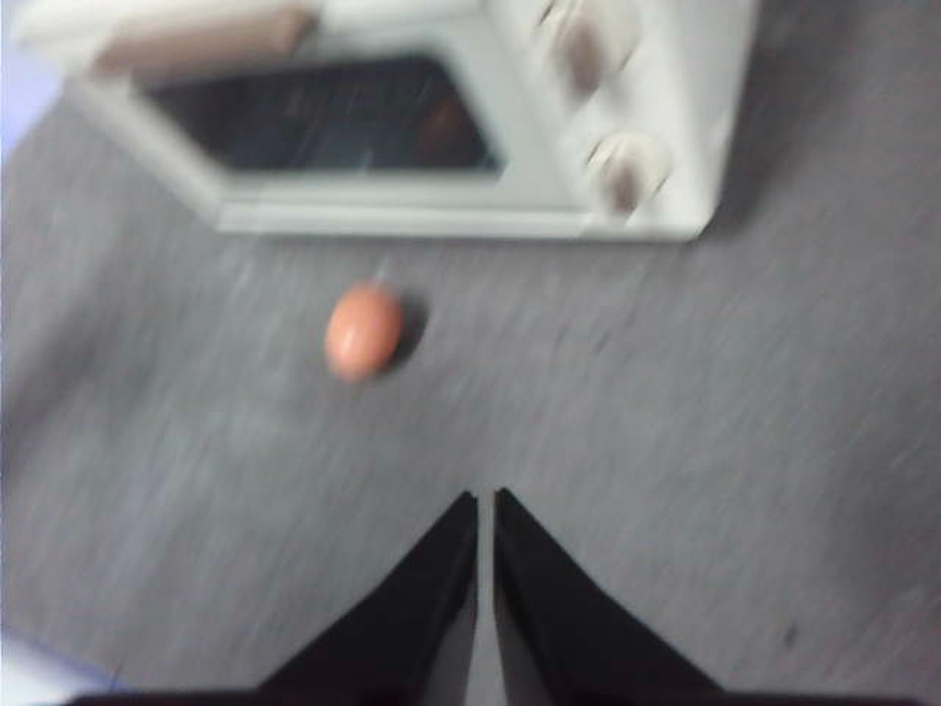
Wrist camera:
**The egg at (360, 333) - right of the hand or not? Reply YES or NO.**
NO.

**Along the approach direction, how far must the gripper still advance to reach the egg at (360, 333)? Roughly is fine.**
Around 259 mm.

